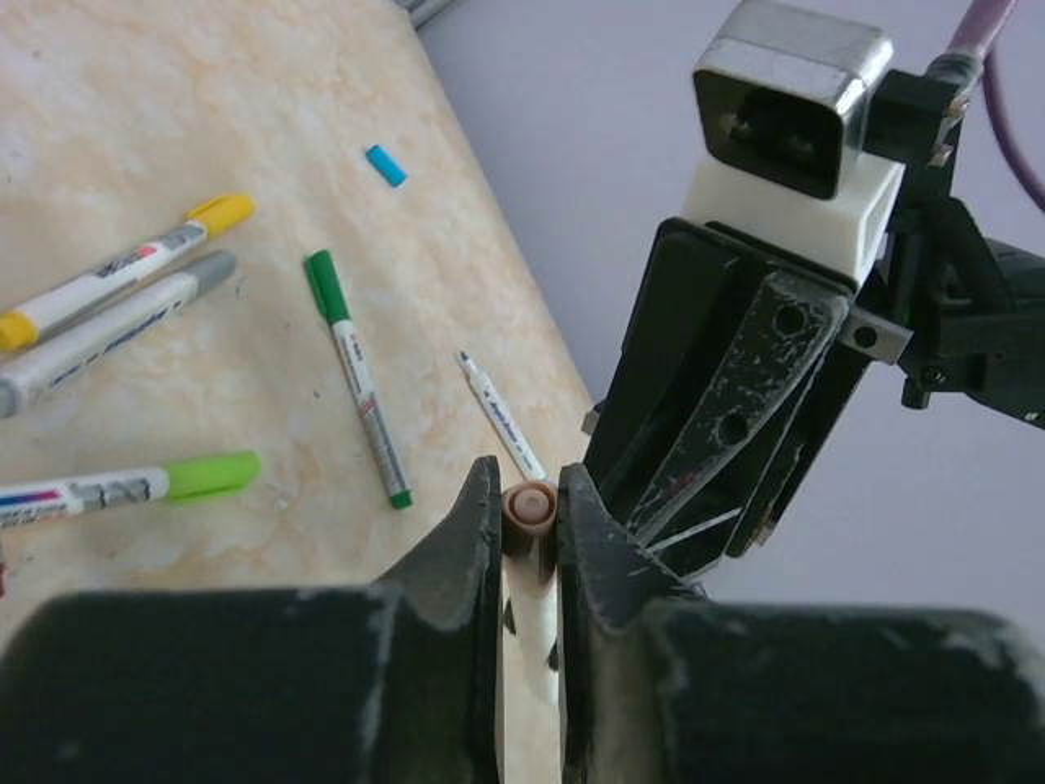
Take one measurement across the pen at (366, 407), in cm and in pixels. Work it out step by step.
Physical size ≈ 13.8 cm
Edge pixels: (315, 255), (401, 508)
Size in pixels = sqrt((401 - 315)^2 + (508 - 255)^2) = 267 px
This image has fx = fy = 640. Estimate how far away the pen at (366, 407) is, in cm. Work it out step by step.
Depth = focal length * physical size / size in pixels = 640 * 13.8 / 267 = 33.1 cm
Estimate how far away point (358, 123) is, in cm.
46.1
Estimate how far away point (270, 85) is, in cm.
37.6
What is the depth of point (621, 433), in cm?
18.6
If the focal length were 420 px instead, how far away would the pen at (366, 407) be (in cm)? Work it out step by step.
Depth = focal length * physical size / size in pixels = 420 * 13.8 / 267 = 21.7 cm
